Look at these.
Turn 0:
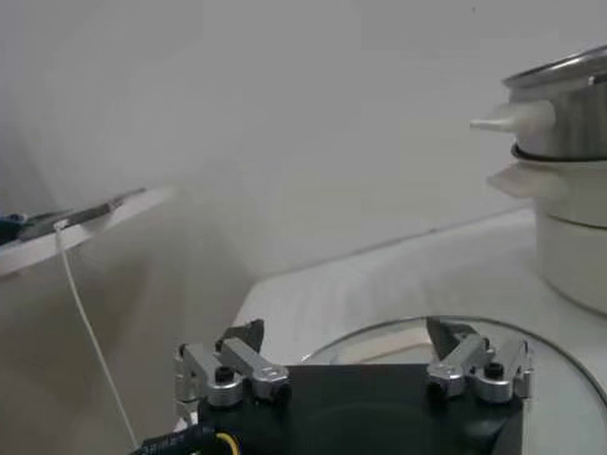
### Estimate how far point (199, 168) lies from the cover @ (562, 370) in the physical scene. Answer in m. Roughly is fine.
0.59 m

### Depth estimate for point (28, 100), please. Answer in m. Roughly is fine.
0.72 m

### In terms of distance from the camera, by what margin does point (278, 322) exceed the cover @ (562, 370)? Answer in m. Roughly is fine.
0.24 m

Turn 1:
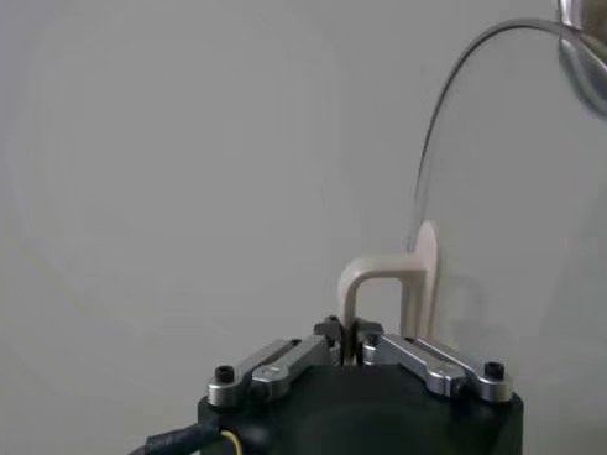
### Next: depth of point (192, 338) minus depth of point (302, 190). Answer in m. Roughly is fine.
0.09 m

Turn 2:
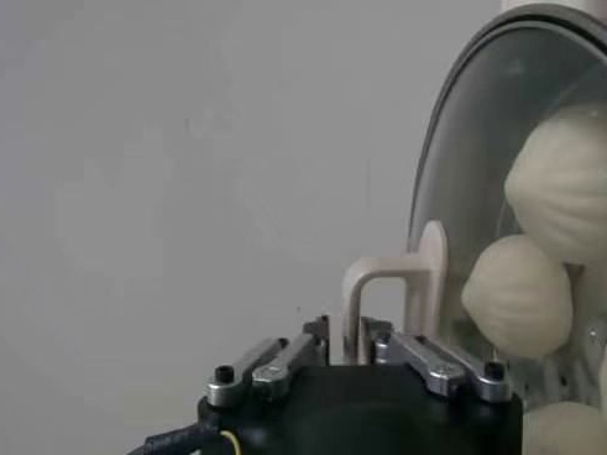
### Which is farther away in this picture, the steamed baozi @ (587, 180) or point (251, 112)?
point (251, 112)

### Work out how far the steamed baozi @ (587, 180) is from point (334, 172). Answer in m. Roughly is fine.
0.32 m

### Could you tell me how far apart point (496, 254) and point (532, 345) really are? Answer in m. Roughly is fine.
0.06 m

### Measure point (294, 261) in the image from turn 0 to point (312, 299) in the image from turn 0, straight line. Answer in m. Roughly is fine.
0.16 m

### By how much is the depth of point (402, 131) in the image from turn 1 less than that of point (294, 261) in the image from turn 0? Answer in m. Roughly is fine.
0.17 m

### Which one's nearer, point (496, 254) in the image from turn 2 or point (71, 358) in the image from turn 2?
point (496, 254) in the image from turn 2

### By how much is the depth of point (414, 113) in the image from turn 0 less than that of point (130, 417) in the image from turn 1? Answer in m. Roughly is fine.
0.10 m

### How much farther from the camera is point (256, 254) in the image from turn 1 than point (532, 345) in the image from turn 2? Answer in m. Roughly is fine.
0.41 m

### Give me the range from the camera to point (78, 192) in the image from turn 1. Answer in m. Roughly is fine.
0.69 m

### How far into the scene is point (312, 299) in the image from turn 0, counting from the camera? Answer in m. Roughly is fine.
0.58 m

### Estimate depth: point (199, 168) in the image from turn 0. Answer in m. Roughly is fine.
0.71 m

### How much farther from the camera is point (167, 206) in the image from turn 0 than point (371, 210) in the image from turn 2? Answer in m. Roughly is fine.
0.25 m

